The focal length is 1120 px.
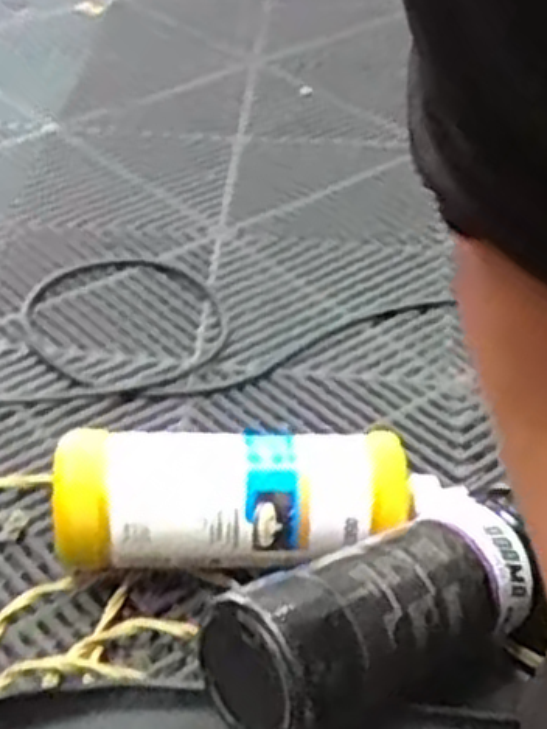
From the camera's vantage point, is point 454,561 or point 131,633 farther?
point 131,633

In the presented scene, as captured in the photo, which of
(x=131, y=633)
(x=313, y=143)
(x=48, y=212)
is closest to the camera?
(x=131, y=633)

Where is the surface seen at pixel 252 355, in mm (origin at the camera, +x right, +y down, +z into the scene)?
(-17, -7, 892)

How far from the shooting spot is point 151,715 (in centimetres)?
58.9

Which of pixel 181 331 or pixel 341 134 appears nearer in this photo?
pixel 181 331

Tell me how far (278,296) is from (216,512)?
35.2cm

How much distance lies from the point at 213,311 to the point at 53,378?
0.500 feet

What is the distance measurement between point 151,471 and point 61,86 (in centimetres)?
73.5

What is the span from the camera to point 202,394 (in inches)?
33.32

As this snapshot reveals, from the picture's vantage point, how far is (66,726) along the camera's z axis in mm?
582

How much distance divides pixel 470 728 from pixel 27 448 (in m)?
0.370

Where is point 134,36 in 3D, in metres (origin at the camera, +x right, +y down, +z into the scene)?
(-0.167, -0.388, 1.376)

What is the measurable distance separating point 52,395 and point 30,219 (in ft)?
0.900

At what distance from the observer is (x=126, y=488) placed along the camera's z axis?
635 mm

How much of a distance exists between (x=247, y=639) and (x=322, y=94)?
86.5 centimetres

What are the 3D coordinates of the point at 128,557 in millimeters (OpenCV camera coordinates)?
(-87, 115, 655)

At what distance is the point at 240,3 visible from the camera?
1.461 meters

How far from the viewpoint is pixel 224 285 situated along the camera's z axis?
965 mm

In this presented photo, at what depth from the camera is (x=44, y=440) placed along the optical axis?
0.788m

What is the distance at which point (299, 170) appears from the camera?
3.721 feet

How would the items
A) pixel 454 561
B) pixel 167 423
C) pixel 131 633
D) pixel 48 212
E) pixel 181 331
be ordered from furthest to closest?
pixel 48 212 > pixel 181 331 > pixel 167 423 > pixel 131 633 > pixel 454 561

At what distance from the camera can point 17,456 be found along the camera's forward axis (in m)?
0.779
